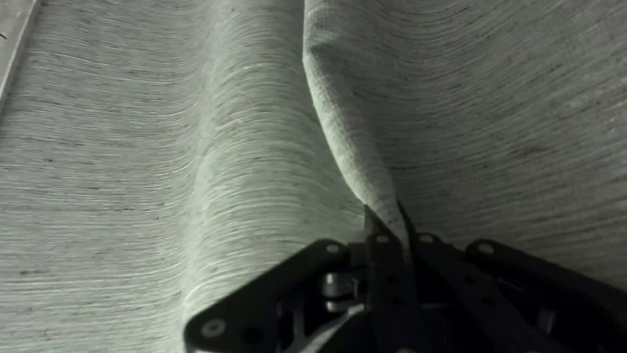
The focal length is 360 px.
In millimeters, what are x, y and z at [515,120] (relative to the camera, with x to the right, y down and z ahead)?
(97, -27, 173)

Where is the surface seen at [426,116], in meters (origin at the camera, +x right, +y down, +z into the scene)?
(0.059, -0.032, 0.191)

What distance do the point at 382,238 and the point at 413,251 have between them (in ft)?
0.037

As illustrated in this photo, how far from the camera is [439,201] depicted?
0.177m

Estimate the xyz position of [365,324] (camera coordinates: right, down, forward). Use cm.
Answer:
(1.3, 3.7, 8.9)

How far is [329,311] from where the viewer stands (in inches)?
4.83

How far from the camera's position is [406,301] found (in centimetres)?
8.9

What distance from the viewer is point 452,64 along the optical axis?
0.196m

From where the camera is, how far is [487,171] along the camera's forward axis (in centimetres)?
17.3

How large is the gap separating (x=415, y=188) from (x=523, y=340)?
11.2cm

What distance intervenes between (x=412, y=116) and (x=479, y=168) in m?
0.044

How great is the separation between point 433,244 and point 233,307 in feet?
0.230

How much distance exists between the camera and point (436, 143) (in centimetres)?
18.5

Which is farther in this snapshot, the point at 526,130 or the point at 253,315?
the point at 526,130

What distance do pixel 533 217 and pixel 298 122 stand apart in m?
0.122

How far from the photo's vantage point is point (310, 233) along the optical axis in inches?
6.64

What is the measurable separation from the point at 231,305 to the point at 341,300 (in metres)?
0.044

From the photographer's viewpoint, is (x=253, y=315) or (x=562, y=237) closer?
(x=253, y=315)

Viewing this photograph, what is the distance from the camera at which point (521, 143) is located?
0.169m

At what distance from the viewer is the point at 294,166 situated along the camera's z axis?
0.184 meters

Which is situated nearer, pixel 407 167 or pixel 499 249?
pixel 499 249
